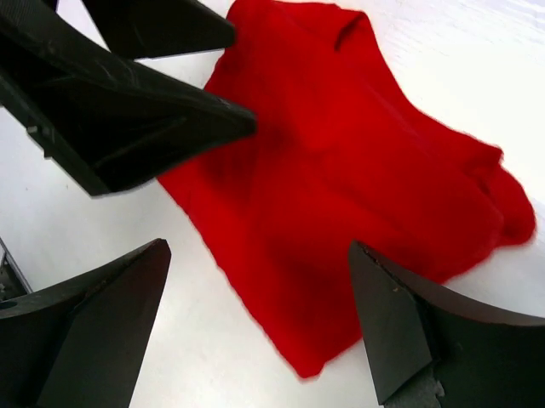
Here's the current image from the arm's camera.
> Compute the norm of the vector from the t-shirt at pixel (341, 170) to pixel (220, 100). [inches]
3.9 inches
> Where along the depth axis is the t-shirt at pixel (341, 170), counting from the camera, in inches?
8.7 inches
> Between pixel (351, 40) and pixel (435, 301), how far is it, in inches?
8.4 inches
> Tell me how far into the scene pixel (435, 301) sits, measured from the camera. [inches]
3.1 inches
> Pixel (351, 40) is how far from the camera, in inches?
9.3 inches
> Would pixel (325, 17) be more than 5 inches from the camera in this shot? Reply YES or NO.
YES
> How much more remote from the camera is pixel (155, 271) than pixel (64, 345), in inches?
2.2 inches
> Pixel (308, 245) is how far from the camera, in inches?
9.4 inches
